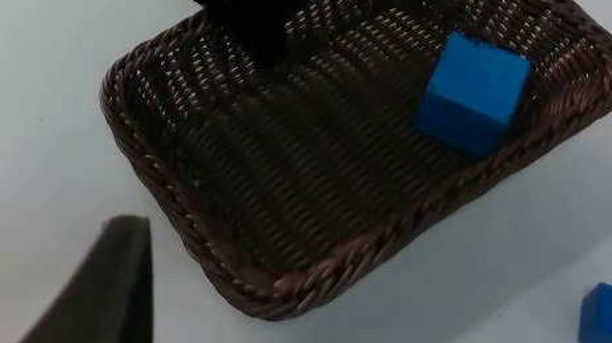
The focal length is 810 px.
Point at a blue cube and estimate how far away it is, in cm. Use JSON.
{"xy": [471, 101], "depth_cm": 50.8}
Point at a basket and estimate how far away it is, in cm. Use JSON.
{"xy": [293, 176], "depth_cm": 53.3}
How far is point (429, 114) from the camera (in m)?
0.533
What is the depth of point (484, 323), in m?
0.488
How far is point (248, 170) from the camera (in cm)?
53.5
